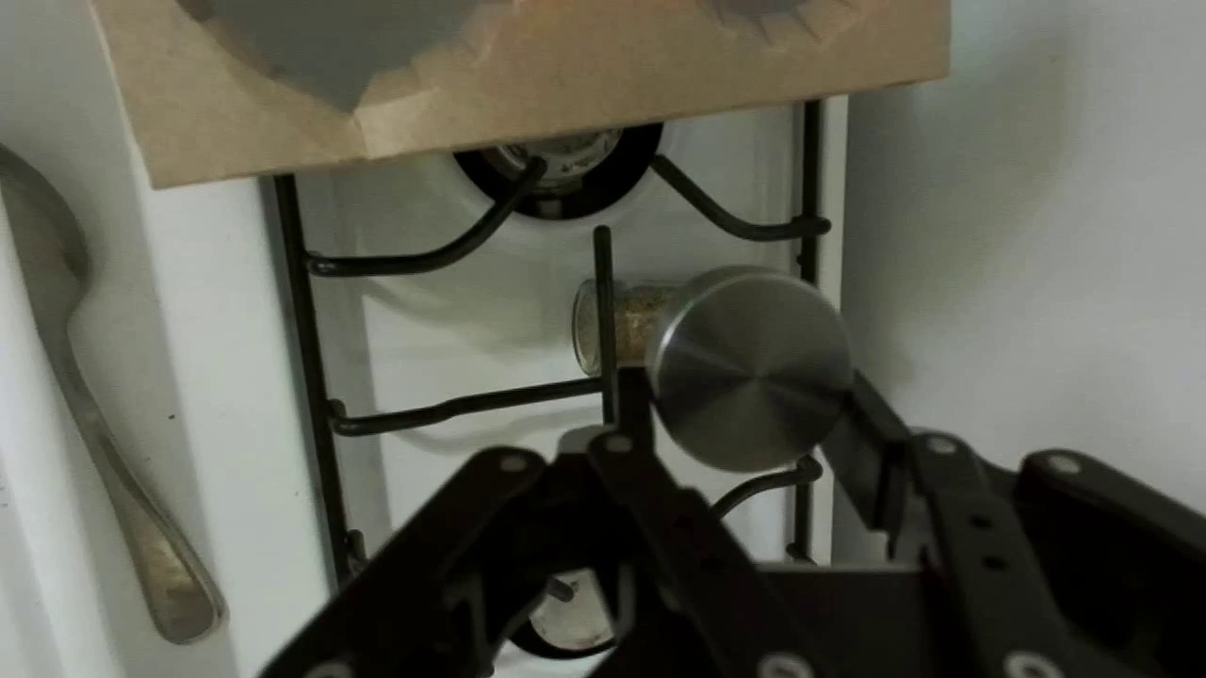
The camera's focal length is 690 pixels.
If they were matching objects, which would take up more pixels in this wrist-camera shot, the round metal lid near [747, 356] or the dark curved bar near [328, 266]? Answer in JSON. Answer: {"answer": "the round metal lid"}
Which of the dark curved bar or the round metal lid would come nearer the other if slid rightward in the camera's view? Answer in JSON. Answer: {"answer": "the dark curved bar"}
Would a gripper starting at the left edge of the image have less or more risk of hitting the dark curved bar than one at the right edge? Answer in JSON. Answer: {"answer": "more"}
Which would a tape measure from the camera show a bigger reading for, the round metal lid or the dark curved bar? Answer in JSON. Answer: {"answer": "the dark curved bar"}
